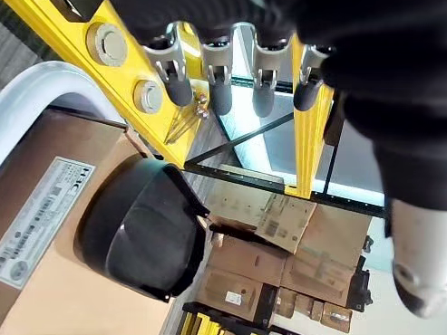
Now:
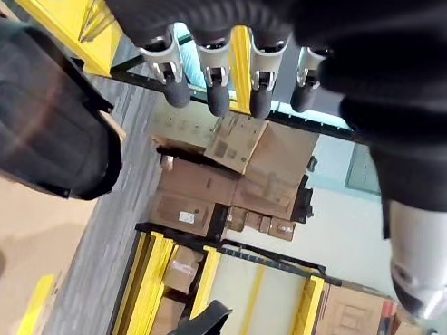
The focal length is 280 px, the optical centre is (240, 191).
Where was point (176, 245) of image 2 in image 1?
[221, 330]
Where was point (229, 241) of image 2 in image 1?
[278, 328]
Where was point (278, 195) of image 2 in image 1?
[332, 277]
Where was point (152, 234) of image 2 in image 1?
[199, 315]
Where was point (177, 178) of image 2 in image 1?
[225, 255]
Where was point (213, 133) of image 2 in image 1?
[264, 212]
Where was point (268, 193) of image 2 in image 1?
[321, 274]
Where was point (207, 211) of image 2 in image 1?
[254, 292]
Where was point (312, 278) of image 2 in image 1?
out of view
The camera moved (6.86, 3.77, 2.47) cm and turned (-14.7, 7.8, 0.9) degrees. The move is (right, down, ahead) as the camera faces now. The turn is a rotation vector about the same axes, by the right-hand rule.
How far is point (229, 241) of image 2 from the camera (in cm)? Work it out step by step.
Match in image 1: (278, 328)
Lens distortion: small
With the camera's turn undone = (278, 328) rotated by (14.7, -7.8, -0.9) degrees = (239, 246)
Shift in x = 239 - 229 = 10 px
Pixels from centre = 239 - 240 = -1 px
Depth = (focal length × move right - pixels from centre × move ahead) / shift = (280 × 6.86 - (-1) × 2.47) / 10 = (1920.8 - (-2.47)) / 10 = 1923.27 / 10 = 192.3 cm
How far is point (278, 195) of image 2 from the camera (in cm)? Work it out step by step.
Match in image 1: (332, 277)
Lens distortion: small
With the camera's turn undone = (332, 277) rotated by (14.7, -7.8, -0.9) degrees = (289, 200)
Shift in x = 289 - 278 = 11 px
Pixels from centre = 289 - 240 = 49 px
Depth = (focal length × move right - pixels from centre × move ahead) / shift = (280 × 6.86 - 49 × 2.47) / 11 = (1920.8 - 121.03) / 11 = 1799.77 / 11 = 163.6 cm
